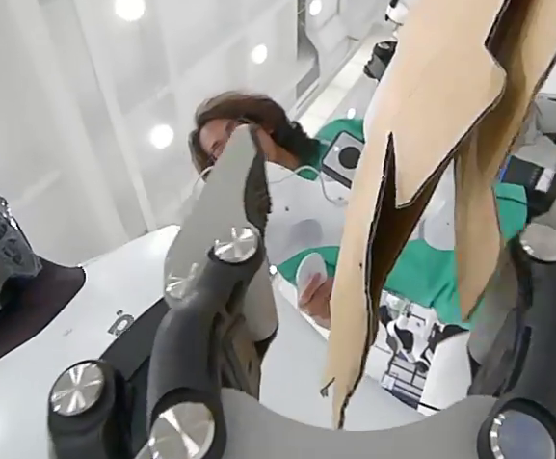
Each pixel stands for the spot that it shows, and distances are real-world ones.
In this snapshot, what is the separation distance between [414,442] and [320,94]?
5.726 meters

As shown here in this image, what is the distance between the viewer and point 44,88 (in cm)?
333.8

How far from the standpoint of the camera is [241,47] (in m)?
4.752

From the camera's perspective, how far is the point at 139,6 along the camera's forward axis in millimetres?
3741

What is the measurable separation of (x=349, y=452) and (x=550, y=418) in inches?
1.10

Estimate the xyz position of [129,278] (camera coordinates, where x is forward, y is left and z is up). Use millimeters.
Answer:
(448, 129, -42)

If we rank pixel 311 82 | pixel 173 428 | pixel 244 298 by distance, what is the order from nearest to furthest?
1. pixel 173 428
2. pixel 244 298
3. pixel 311 82

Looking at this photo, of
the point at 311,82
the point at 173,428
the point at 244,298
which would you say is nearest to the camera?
the point at 173,428

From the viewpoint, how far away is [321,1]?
203.65 inches

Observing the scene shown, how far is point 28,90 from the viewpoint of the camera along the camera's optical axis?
3310mm

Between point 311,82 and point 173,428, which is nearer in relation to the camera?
point 173,428

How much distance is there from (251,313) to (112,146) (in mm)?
4232

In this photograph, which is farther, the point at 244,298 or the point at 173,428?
the point at 244,298

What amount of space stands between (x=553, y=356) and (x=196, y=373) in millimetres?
54

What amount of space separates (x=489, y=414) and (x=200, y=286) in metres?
0.053

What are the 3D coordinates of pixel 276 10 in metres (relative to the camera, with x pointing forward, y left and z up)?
(4.804, 0.127, 2.287)

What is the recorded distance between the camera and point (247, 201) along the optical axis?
112 millimetres

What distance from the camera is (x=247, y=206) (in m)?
0.111

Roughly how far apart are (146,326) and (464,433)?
0.192 feet

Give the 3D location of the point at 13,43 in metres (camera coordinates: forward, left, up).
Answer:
(3.106, 1.703, 1.168)

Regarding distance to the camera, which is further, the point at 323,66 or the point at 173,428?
the point at 323,66

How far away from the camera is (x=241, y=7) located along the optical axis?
4504mm

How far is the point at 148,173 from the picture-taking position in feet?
14.931
